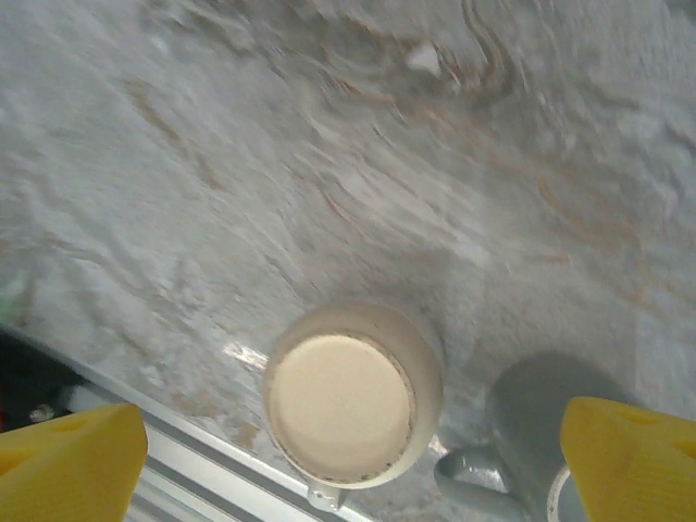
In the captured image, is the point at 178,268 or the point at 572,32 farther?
the point at 178,268

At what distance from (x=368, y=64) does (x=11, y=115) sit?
0.995 ft

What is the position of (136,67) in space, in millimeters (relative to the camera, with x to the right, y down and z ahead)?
(-164, -149, 324)

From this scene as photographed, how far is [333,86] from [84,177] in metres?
0.211

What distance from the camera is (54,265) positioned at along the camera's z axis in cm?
33.8

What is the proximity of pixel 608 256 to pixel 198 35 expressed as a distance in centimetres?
31.7

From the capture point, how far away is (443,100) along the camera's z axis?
0.270m

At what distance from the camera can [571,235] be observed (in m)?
0.251

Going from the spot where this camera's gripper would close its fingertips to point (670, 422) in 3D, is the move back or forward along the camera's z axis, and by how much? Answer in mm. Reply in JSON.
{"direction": "back", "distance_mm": 17}

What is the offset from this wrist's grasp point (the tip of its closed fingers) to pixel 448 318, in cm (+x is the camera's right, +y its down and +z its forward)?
(6.1, 0.0, 17.3)

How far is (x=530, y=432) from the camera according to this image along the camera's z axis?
0.198 metres

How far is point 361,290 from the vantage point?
28.0 centimetres

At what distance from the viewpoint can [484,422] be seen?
10.25 inches

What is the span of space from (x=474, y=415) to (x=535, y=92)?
0.662 feet

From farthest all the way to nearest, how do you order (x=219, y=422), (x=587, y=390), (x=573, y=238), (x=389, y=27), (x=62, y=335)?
1. (x=62, y=335)
2. (x=219, y=422)
3. (x=389, y=27)
4. (x=573, y=238)
5. (x=587, y=390)

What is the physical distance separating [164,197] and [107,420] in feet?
0.865

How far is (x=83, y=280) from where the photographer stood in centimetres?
33.1

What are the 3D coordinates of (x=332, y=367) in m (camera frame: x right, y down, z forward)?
(-0.007, 0.046, 0.184)

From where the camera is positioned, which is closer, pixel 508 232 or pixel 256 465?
pixel 508 232

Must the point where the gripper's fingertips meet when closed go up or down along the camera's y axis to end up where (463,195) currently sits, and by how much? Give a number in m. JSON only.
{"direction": "up", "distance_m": 0.077}

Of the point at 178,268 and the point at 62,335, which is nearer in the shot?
the point at 178,268

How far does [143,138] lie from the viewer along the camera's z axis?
0.321 metres

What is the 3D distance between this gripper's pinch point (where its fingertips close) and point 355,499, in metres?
0.221

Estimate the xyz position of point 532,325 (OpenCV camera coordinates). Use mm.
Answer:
(110, 39, 255)

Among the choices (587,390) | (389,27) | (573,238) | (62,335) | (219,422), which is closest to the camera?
(587,390)

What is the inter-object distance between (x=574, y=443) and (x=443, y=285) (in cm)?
18.0

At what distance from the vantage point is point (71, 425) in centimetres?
8.0
